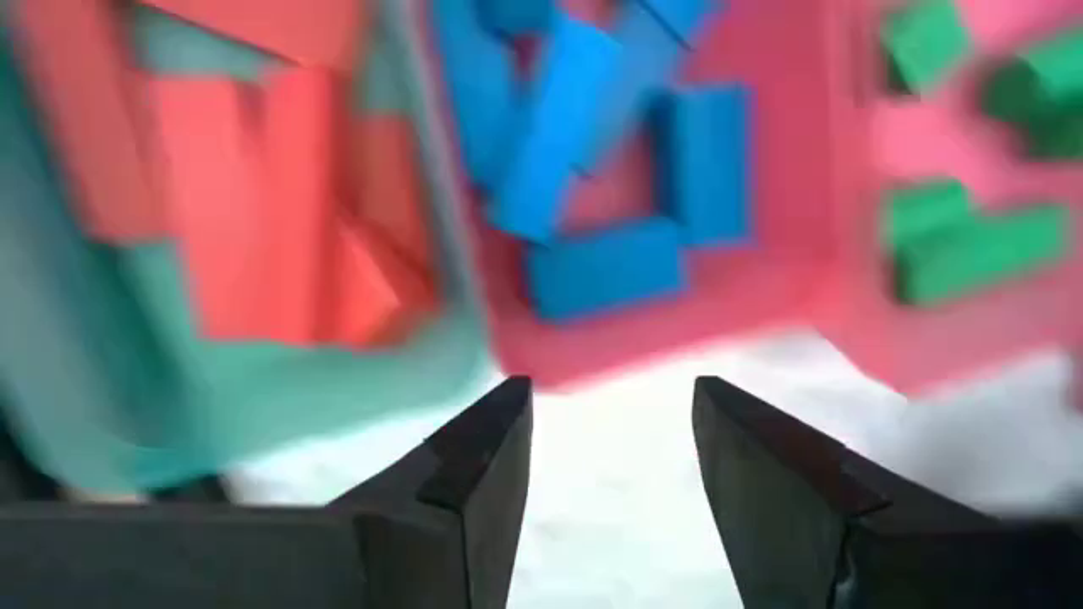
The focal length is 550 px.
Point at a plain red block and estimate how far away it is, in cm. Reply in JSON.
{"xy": [85, 75], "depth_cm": 17.4}
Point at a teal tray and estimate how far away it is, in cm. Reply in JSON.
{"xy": [144, 405], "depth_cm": 19.6}
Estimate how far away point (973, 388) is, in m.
0.30
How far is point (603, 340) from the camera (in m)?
0.21
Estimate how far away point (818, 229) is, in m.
0.20
